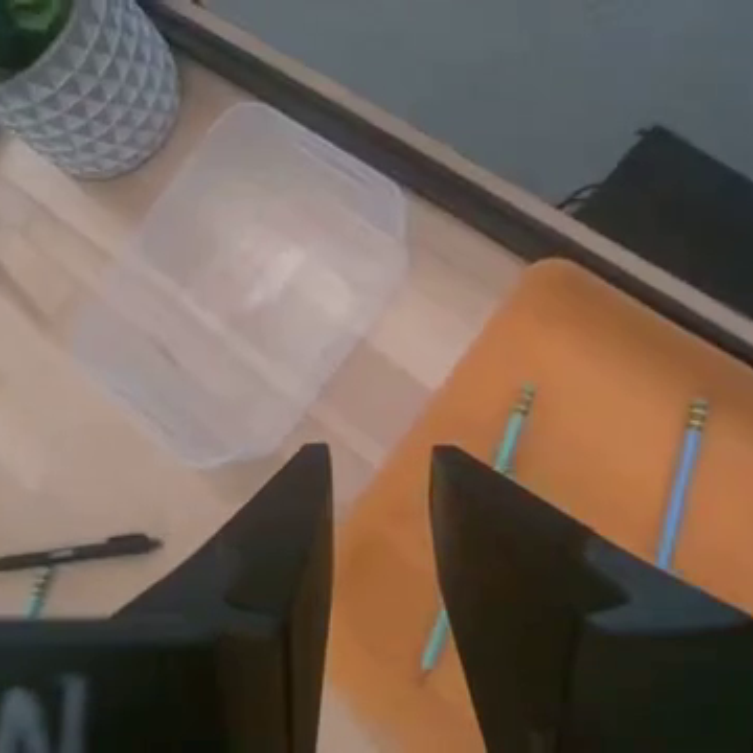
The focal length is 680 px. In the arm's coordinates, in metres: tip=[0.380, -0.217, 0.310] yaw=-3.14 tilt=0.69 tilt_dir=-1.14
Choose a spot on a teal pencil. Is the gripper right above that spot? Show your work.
Teal pencil: pixel (434, 649)
Going straight down, the gripper lands at: (501, 532)
Gap right in the image ≈ -0.042 m
Gap up in the image ≈ -0.066 m
Image right, in the arm's axes = (cos(yaw), sin(yaw)) = (cos(-3.14), sin(-3.14)) = (-1.000, -0.002)
Image up, in the arm's axes = (-sin(yaw), cos(yaw)) = (0.002, -1.000)
Move = gap right * image right + gap up * image up = -0.042 * (-1.000, -0.002) + (-0.066) * (0.002, -1.000) = (0.042, 0.066) m
New position = tip + move = (0.380, -0.217) + (0.042, 0.066) = (0.422, -0.151) m
Distance to move = sqrt(0.042^2 + 0.066^2) = 0.078 m
Lined up (within 0.02 m)? 0.078 >= 0.02, so no
